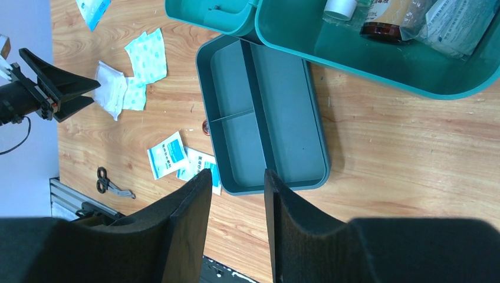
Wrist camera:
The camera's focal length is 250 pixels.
1. How far is the small bottle at (379, 19) laterally from where the fingertips are? (Unit: inches)
4.7 inches to the right, roughly.
2. Is the gripper going to be short of the small bottle at (379, 19) even after moving 10 inches in the direction it points?
Nope
